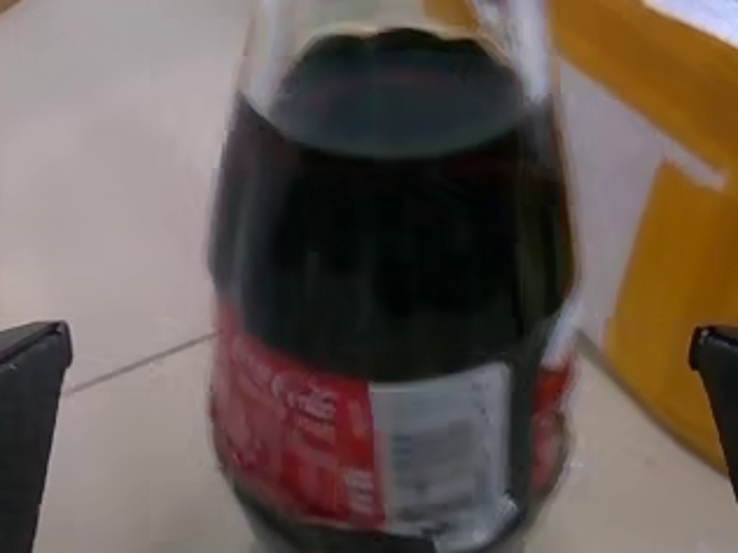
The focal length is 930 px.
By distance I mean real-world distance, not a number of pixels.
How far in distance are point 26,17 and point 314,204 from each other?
13.61 inches

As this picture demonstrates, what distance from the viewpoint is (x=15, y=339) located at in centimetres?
9.0

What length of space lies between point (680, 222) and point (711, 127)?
0.024 metres

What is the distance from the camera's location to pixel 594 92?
0.683ft

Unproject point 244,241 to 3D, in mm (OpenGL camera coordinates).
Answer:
(-18, 5, -130)

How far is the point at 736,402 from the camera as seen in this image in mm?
97

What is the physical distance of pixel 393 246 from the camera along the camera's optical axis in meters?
0.121

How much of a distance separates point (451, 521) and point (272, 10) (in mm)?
83

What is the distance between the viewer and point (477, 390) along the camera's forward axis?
13.3 centimetres

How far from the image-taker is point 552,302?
0.137m

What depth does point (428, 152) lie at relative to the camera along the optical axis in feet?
0.383

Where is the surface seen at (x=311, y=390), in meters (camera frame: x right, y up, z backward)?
(-0.008, -0.016, -0.132)

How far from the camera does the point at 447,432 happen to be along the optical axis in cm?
13.6

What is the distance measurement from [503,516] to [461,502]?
0.041 ft

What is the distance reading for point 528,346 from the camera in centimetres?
13.5

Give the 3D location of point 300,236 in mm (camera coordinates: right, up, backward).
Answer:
(-9, 5, -123)

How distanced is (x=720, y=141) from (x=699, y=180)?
1.0 cm

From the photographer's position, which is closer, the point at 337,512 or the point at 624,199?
the point at 337,512

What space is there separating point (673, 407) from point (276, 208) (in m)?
0.143

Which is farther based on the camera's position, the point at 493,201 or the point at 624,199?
the point at 624,199
